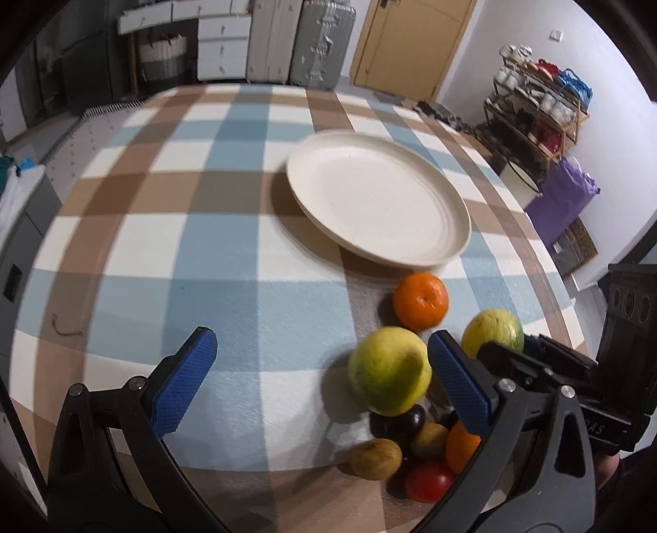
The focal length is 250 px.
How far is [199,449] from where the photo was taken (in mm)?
105

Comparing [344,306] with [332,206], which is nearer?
[344,306]

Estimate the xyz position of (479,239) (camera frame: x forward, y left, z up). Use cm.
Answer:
(26.9, -19.5, 2.1)

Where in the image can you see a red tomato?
[429, 480]

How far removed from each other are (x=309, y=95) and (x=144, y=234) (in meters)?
0.403

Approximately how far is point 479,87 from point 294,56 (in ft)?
5.417

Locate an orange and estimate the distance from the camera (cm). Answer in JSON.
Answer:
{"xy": [462, 447], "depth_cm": 9.1}

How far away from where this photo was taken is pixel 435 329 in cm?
18.6

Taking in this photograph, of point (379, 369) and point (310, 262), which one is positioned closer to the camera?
point (379, 369)

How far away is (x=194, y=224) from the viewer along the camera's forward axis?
0.196 metres

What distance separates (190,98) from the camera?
346mm

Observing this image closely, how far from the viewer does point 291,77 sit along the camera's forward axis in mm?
1454

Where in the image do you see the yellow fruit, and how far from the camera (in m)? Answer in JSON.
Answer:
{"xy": [390, 375], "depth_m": 0.115}

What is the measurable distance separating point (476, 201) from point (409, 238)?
18.2 centimetres

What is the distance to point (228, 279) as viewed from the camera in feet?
0.577

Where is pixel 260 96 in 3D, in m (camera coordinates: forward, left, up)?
(0.381, 0.111, 0.289)

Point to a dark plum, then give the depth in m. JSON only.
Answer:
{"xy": [400, 420], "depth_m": 0.123}

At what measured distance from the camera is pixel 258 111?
34.0 centimetres

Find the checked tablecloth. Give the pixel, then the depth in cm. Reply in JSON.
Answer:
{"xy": [230, 287], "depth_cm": 17.3}

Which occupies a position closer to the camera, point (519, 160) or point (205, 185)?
point (205, 185)

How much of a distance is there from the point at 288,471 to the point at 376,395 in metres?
0.074

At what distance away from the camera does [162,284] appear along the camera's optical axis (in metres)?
0.160
